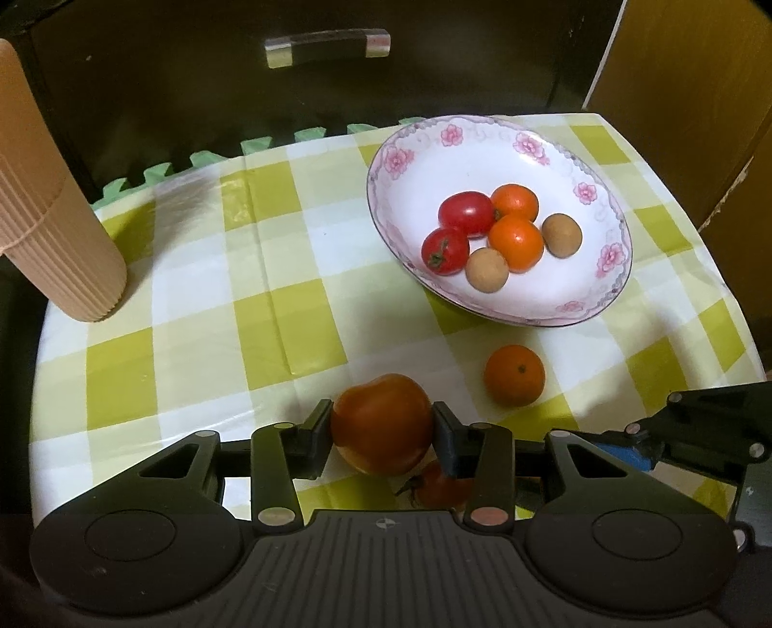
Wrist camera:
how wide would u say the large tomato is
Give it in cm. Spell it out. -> Four centimetres.
